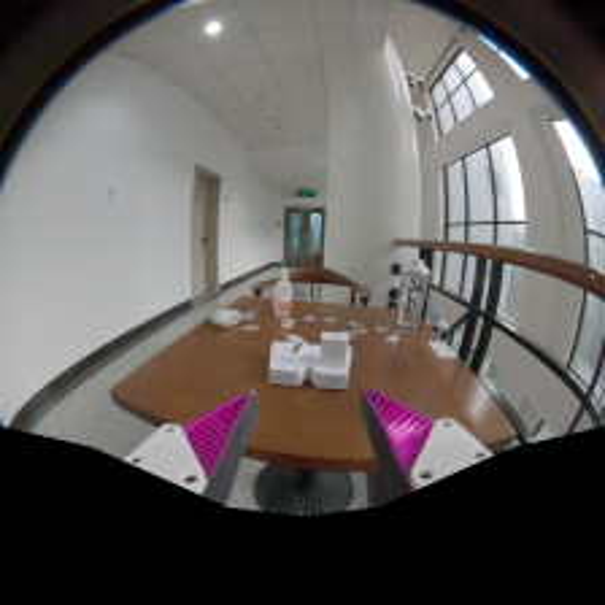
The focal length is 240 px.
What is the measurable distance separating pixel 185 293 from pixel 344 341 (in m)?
3.100

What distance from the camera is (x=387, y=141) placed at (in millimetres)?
1458

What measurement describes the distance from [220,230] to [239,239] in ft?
2.921

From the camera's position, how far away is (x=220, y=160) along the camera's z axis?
11.003ft

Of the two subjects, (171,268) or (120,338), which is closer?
(120,338)

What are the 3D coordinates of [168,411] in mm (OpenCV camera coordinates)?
(-196, 161, 276)

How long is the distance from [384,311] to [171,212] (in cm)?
271.4

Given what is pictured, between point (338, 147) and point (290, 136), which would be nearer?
point (338, 147)

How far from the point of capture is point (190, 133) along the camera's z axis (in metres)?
2.292

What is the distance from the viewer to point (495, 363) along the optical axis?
9.170 feet

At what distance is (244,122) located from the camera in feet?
10.402

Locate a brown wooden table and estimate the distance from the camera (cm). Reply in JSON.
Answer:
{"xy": [217, 384], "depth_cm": 36.6}

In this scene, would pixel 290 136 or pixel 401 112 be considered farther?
pixel 290 136

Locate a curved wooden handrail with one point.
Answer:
(514,257)

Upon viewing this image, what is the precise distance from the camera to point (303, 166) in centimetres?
470.7

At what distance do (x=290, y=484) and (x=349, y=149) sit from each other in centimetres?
216.1

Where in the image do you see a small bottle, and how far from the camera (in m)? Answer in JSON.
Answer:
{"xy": [282, 298], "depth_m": 0.707}

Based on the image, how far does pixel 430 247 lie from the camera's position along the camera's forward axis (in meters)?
1.014

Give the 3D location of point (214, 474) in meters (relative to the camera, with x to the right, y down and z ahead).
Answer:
(-0.034, 0.066, 0.067)

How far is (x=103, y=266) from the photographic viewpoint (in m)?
1.460
